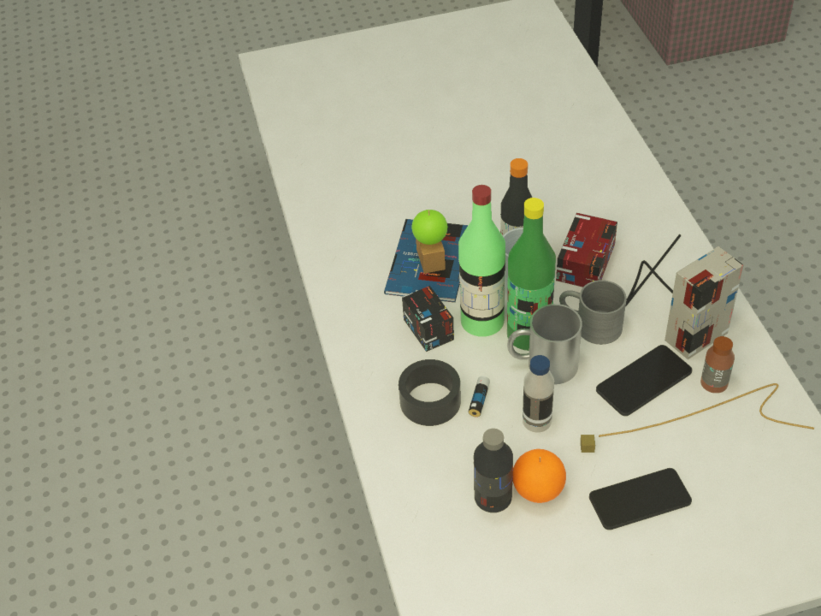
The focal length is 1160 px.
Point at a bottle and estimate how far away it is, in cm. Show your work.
Location: (529, 273)
Edge pixels: (508, 267), (554, 269)
Apparent size = √((554 − 508)² + (269 − 267)²) = 46 px
Physical size ≈ 7.3 cm
Distance from the camera = focal length × physical size / apparent size = 1160 × 7.3 / 46 = 184.1 cm
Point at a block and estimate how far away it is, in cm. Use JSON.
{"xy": [587, 443], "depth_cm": 180.0}
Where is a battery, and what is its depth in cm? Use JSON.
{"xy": [479, 396], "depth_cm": 187.3}
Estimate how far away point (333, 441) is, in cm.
259.3
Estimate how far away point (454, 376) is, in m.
1.869
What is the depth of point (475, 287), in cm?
189.7
